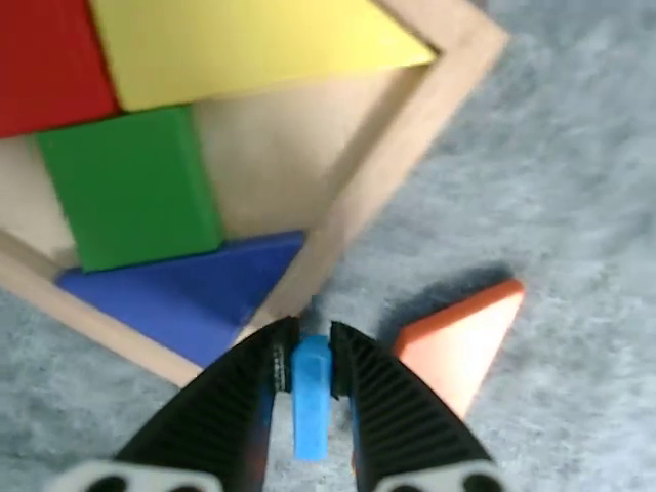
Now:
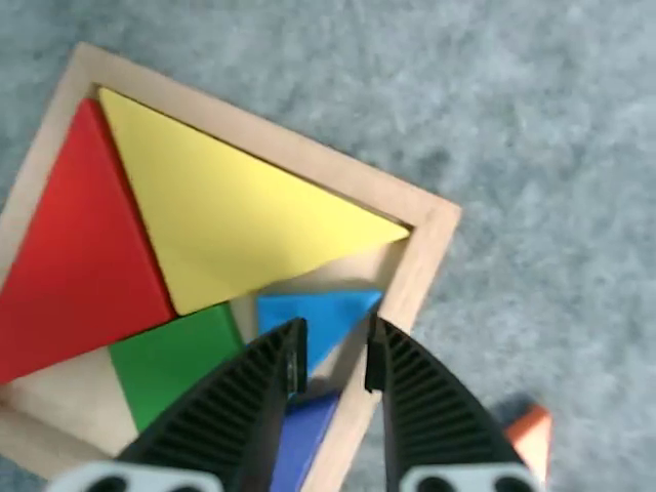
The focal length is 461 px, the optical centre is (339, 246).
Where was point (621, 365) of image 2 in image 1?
[618, 254]
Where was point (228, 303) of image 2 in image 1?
[190, 109]
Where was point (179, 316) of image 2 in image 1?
[126, 112]
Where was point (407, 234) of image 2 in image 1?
[432, 59]
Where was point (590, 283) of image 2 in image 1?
[623, 164]
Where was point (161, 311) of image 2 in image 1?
[102, 102]
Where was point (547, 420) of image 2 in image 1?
[519, 295]
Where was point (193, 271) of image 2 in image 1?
[144, 56]
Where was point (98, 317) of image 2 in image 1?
[21, 96]
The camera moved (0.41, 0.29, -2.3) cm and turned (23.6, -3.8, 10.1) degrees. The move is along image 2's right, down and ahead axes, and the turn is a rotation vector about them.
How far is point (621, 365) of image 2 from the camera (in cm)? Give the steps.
Match in image 1: (618, 254)
Lens distortion: small
Corrected for the turn = (618, 254) rotated by (-23.6, 3.8, -10.1) degrees = (700, 400)
Shift in x = 700 - 621 = 79 px
Pixels from centre = 700 - 339 = 361 px
Depth = (focal length × move right - pixels from centre × move ahead) / shift = (461 × 0.41 - 361 × (-2.3)) / 79 = (189.01 - (-830.3)) / 79 = 1019.31 / 79 = 12.9 cm
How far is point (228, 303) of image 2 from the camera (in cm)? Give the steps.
Match in image 1: (190, 109)
Lens distortion: small
Corrected for the turn = (190, 109) rotated by (-23.6, 3.8, -10.1) degrees = (222, 327)
Shift in y = 327 - 303 = 24 px
Pixels from centre = 327 - 246 = 81 px
Depth = (focal length × move down - pixels from centre × move ahead) / shift = (461 × 0.29 - 81 × (-2.3)) / 24 = (133.69 - (-186.3)) / 24 = 319.99 / 24 = 13.3 cm
